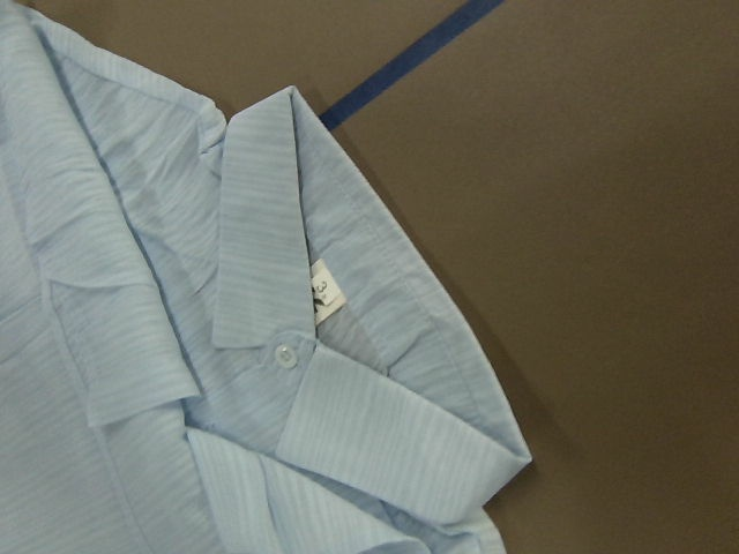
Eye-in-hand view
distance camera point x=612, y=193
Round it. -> 21 centimetres, roughly.
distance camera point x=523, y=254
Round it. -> 22 centimetres, roughly.
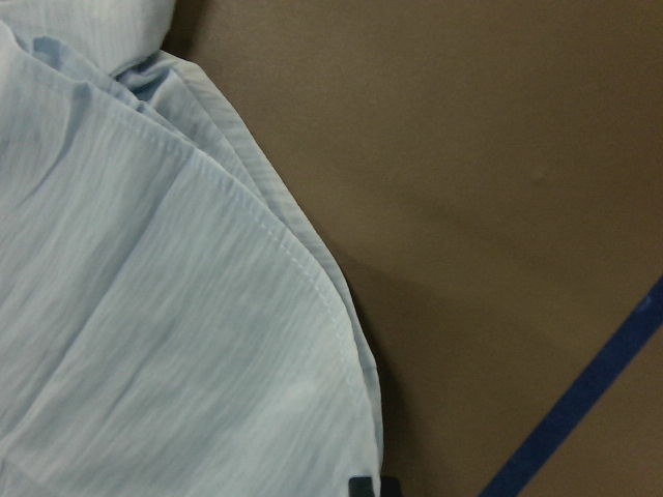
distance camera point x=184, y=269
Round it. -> 20 centimetres, roughly.
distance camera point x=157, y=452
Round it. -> 19 centimetres, roughly.
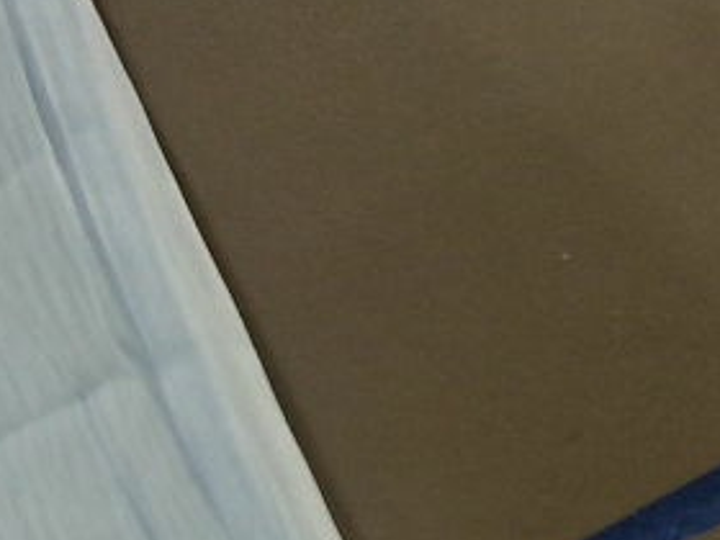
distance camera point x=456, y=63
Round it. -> 25 centimetres, roughly.
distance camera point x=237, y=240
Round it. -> 25 centimetres, roughly.
